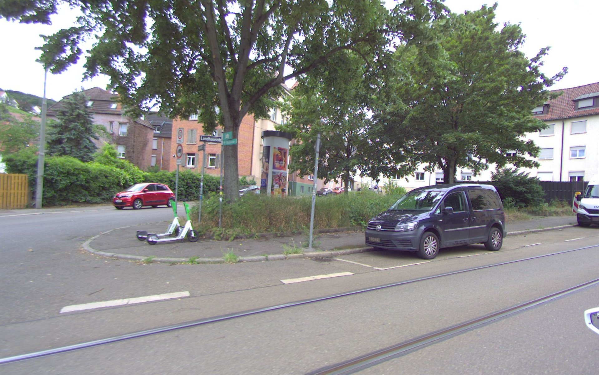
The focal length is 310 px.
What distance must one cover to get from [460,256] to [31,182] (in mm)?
20307

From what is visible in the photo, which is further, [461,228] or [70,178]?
[70,178]

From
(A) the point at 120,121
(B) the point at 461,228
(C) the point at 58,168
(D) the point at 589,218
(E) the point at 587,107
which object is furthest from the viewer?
(A) the point at 120,121

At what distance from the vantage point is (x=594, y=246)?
813 cm

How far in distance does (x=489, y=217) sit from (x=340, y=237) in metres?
4.13

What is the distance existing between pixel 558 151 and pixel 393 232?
41999 mm

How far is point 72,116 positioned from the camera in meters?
33.9

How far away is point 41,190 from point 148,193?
5194 mm

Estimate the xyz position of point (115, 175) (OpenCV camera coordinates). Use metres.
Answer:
(-12.65, -0.95, 20.86)

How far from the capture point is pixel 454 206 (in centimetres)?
831

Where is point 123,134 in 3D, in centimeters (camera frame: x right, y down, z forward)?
(-2569, -766, 4412)

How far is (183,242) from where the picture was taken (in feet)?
26.0

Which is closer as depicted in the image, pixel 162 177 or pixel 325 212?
pixel 325 212

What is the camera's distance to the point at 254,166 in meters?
36.3

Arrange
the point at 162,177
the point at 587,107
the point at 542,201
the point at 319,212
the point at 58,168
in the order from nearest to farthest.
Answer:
1. the point at 319,212
2. the point at 58,168
3. the point at 542,201
4. the point at 162,177
5. the point at 587,107

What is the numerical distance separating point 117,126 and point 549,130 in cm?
5756

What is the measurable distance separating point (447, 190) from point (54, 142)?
39116 mm

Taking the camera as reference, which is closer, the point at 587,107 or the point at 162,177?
the point at 162,177

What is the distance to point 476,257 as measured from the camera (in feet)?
22.5

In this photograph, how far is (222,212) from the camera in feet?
30.6

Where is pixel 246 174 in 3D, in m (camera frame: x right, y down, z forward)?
(-6.59, -1.74, 36.47)

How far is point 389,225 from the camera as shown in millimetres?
7302

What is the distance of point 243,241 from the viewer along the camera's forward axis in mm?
8143
